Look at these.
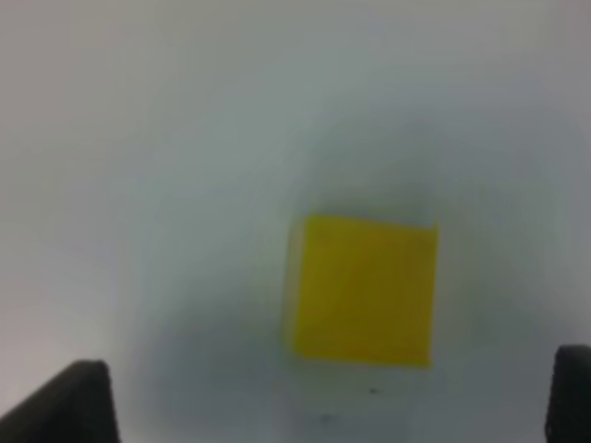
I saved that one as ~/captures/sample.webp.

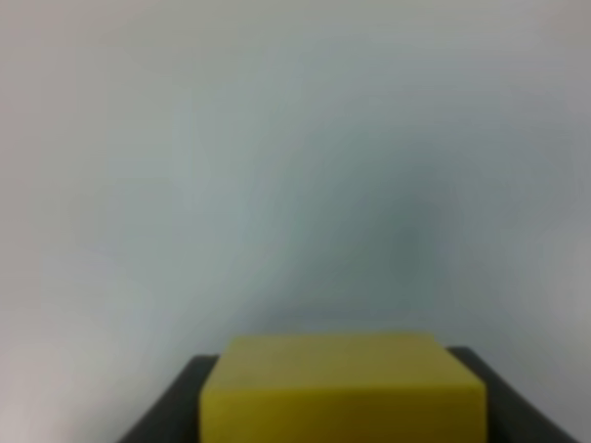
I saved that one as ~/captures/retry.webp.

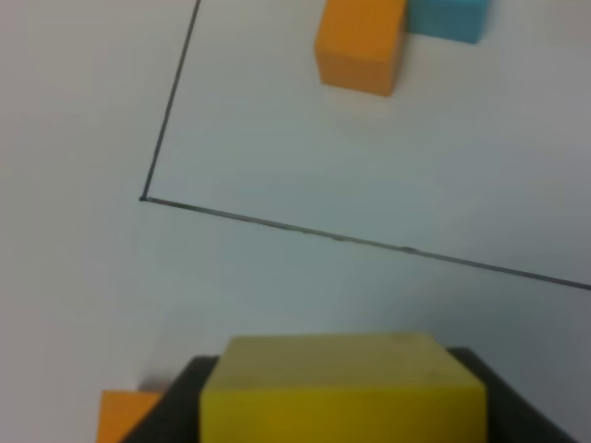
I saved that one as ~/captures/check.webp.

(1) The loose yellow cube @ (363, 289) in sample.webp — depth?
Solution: 6.6 in
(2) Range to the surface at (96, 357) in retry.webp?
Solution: 6.5 in
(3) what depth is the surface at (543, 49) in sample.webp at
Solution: 8.9 in
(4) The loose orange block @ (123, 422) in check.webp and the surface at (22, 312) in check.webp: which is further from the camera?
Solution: the surface at (22, 312) in check.webp
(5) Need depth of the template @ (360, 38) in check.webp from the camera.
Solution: 12.1 in
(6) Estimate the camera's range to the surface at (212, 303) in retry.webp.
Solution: 6.7 in
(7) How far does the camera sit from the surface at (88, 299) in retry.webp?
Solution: 6.6 in
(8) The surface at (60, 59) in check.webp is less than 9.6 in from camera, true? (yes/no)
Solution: no
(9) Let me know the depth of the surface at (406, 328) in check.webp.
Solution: 11.9 in
